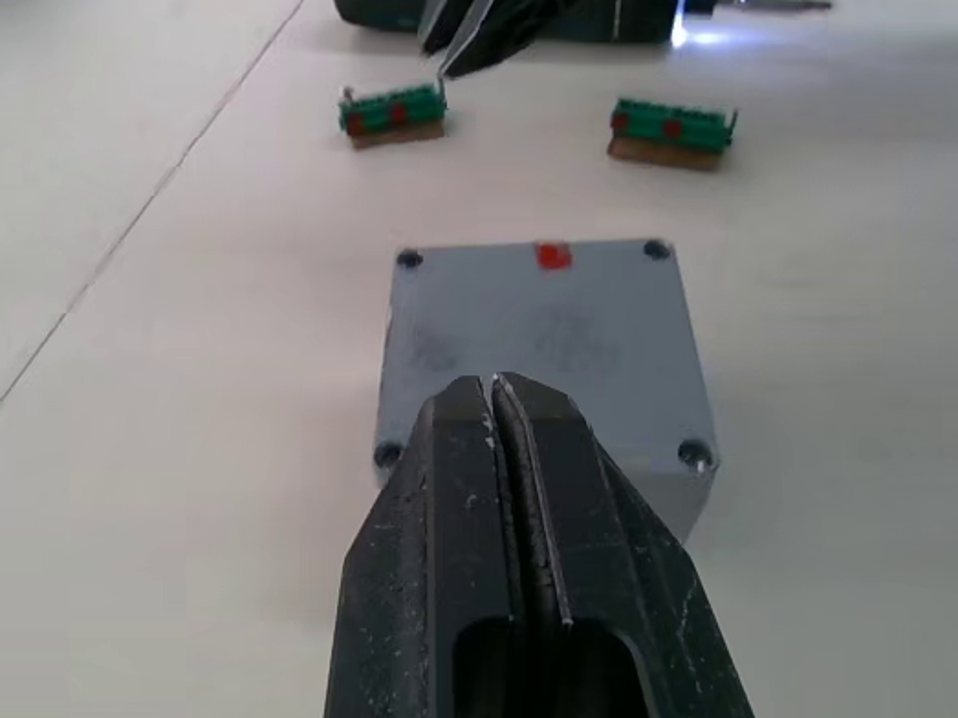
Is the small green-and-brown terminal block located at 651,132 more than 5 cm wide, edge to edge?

no

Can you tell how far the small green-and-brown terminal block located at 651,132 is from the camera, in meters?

0.278 m

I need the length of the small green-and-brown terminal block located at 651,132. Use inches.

1.8 in

